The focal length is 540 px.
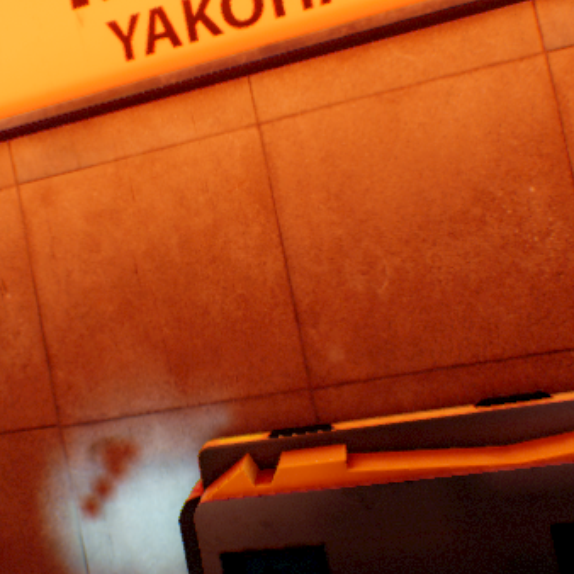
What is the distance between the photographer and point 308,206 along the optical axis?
118 inches

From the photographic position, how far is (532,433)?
2528 mm

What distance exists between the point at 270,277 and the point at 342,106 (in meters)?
1.01

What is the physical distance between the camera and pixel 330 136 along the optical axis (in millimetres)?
2948

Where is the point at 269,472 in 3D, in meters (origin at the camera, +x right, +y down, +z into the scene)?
(-0.10, 0.84, 2.57)

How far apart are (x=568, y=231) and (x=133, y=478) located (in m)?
2.71

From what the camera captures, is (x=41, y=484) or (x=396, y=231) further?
(x=41, y=484)

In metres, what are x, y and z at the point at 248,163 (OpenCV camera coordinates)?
(-0.22, -0.70, 3.00)

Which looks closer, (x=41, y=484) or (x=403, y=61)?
(x=403, y=61)

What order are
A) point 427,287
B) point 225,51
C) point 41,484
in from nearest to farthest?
1. point 225,51
2. point 427,287
3. point 41,484

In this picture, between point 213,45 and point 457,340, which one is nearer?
point 213,45

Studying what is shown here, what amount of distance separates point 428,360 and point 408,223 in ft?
2.40

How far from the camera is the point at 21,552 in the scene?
3319 mm

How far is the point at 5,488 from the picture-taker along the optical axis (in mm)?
3296

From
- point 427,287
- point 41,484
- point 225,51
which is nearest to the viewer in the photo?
point 225,51

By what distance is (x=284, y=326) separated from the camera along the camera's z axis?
10.0 ft

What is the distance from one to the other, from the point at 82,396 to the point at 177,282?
2.99 ft

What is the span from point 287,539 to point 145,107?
234cm

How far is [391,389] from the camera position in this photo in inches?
120

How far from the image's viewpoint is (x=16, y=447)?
3.27 m

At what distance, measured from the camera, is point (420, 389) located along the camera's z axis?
9.92 feet

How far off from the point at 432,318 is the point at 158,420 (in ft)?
5.35

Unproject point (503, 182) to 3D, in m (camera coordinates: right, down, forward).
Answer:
(1.09, -0.55, 2.90)
